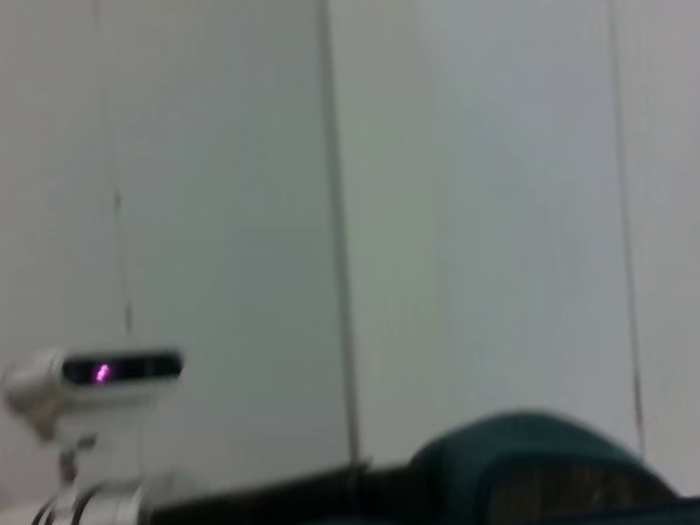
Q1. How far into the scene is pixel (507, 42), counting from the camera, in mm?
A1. Approximately 982 mm

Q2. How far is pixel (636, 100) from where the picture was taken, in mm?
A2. Approximately 794 mm

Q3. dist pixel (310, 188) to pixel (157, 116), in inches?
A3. Approximately 10.8 in

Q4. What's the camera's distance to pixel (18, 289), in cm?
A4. Approximately 143.0 cm

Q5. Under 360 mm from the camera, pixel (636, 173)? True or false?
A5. False

